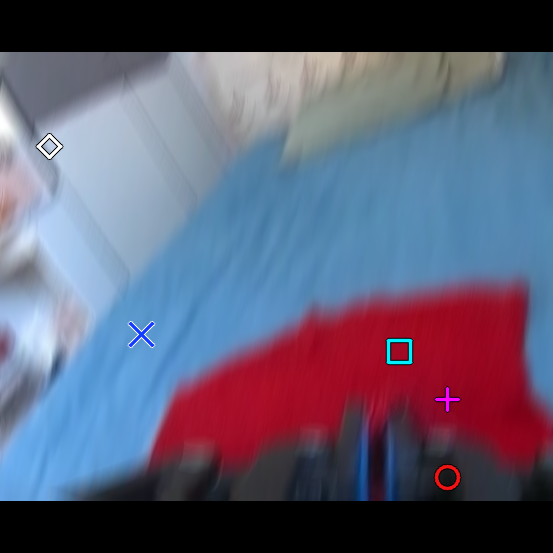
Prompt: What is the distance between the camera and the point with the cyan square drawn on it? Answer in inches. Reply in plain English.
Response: Around 21.5 inches.

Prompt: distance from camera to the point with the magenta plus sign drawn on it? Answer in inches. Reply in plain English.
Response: Depth: 17.4 inches.

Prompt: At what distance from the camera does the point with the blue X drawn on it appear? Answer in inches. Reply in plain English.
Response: Close to 40.8 inches.

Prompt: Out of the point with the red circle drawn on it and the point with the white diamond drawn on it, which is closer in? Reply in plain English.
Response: The point with the red circle drawn on it is closer to the camera.

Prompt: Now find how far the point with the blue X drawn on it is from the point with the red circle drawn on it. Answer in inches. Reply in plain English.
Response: Looks like 39.3 inches.

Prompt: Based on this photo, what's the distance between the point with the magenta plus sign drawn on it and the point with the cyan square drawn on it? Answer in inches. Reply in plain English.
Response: Just about 4.3 inches.

